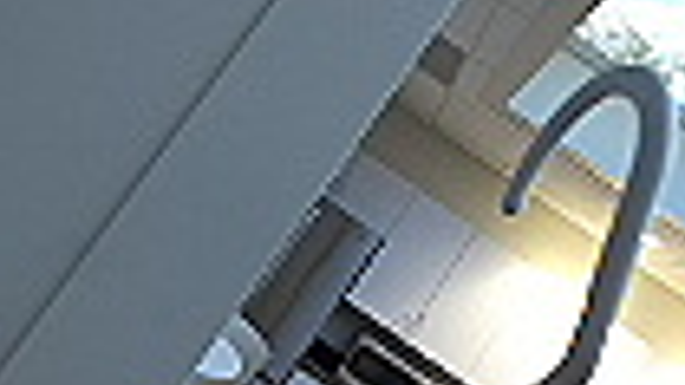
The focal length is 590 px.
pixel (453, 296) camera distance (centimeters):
418.9
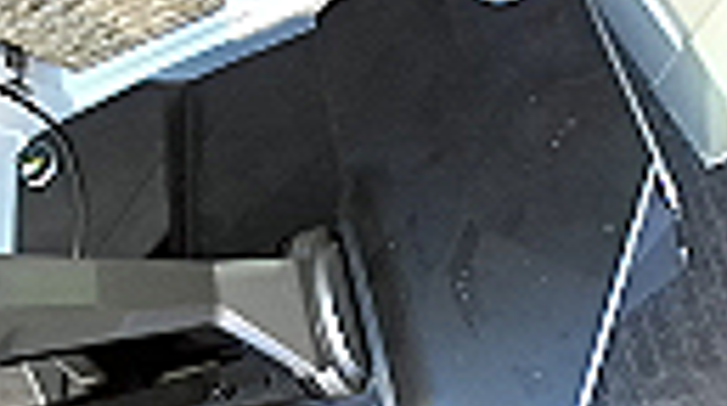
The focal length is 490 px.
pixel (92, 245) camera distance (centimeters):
50.3
